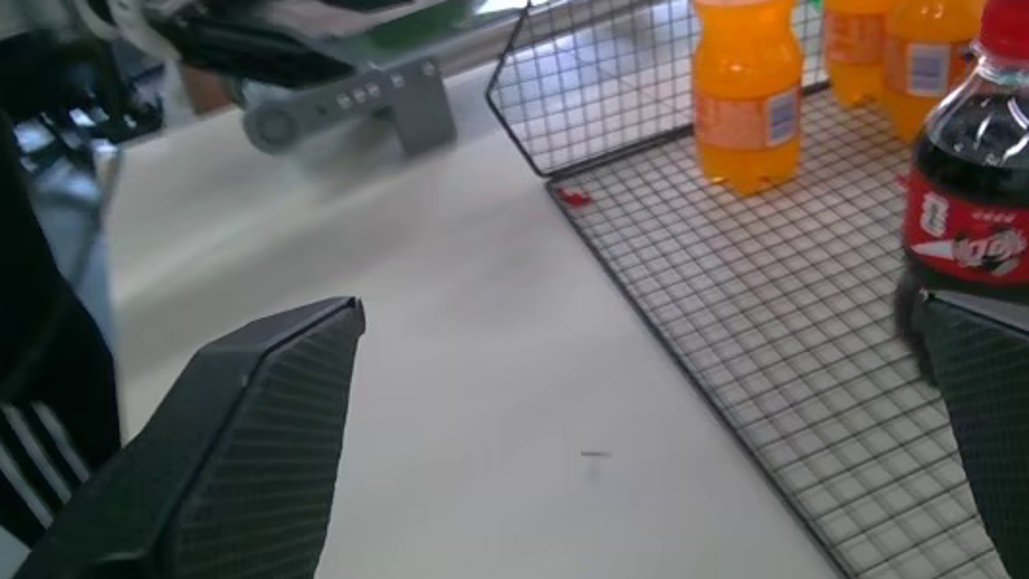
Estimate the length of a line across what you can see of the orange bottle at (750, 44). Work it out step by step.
Real span ≈ 5.2 cm
Opposite edges: (698, 46), (796, 43)
Apparent span = sqrt((796 - 698)^2 + (46 - 43)^2) = 98 px
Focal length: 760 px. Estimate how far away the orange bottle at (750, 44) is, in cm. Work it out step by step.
Distance from the camera = focal length * real span / apparent span = 760 * 5.2 / 98 = 40.3 cm
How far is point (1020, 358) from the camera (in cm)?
7.9
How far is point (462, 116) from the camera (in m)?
0.600
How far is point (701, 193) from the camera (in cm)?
46.3
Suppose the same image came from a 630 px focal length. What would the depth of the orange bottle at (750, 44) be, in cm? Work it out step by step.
Distance from the camera = focal length * real span / apparent span = 630 * 5.2 / 98 = 33.4 cm
